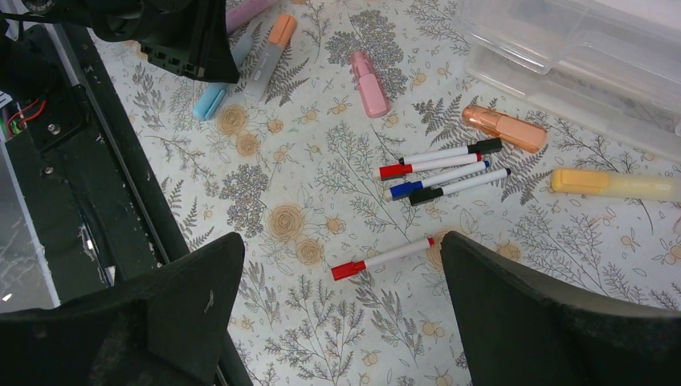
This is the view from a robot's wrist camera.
Q1. Suppose a detector swapped the horizontal pixel positions of the pink highlighter at pixel <374, 100> and the yellow highlighter at pixel <592, 182>, with x growing rightward. Would the x-value it gives the pink highlighter at pixel <374, 100> be too large or too small?
(A) too large (B) too small
A1. (A)

Q2. If one person said the pink highlighter at pixel <374, 100> is left of the orange highlighter at pixel <524, 134> and another said the orange highlighter at pixel <524, 134> is left of the pink highlighter at pixel <374, 100>, which claim would be wrong, the first claim or the second claim?
(A) the second claim (B) the first claim
A2. (A)

Q3. Starting at the middle of the photo, does the path to the orange highlighter at pixel <524, 134> head away from or towards the left border?
(A) towards (B) away from
A3. (B)

